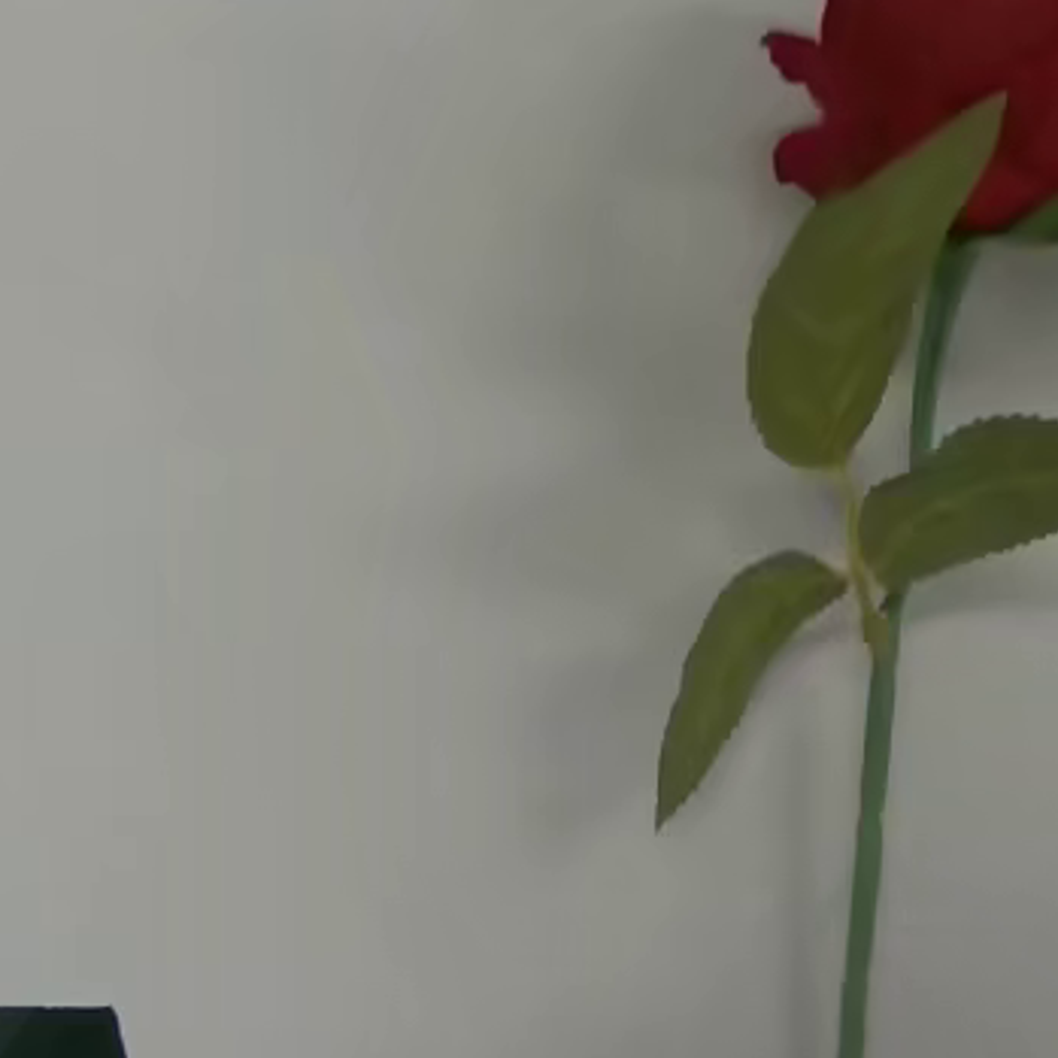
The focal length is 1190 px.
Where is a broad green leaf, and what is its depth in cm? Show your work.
Location: (762, 607)
Edges: (660, 754), (810, 555)
Span in pixels = √((810 − 660)² + (754 − 555)²) = 249 px
Physical span ≈ 5.2 cm
Depth = focal length × physical span ÷ span in pixels = 1190 × 5.2 ÷ 249 = 24.9 cm
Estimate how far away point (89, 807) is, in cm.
22.0
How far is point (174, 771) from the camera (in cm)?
22.4
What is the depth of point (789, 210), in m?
0.261
